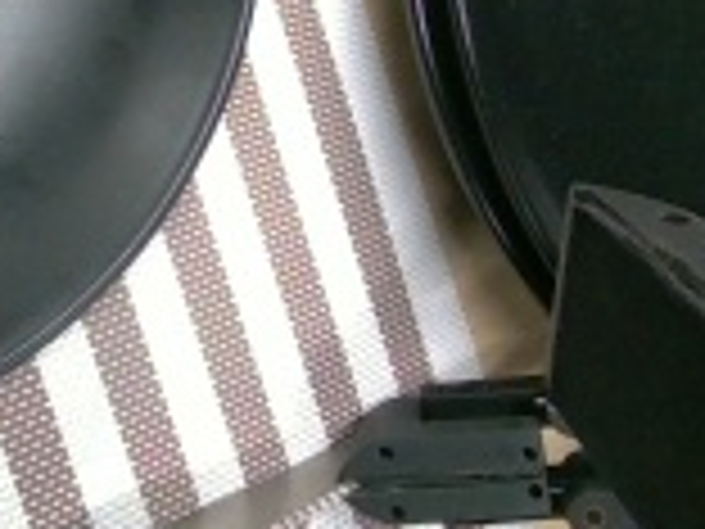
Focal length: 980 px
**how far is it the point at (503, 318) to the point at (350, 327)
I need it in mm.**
49

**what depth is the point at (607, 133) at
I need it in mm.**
263

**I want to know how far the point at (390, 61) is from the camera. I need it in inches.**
9.4

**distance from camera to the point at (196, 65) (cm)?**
17.5

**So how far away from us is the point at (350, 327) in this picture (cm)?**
22.6

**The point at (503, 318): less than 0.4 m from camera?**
yes

